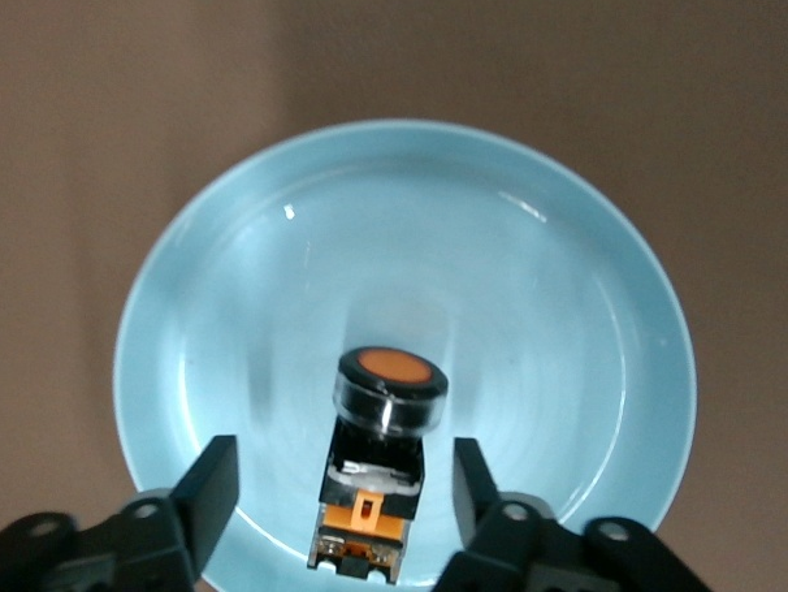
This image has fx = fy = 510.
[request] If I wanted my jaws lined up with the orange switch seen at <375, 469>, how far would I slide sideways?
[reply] Roughly 10 mm right for the orange switch seen at <375, 469>.
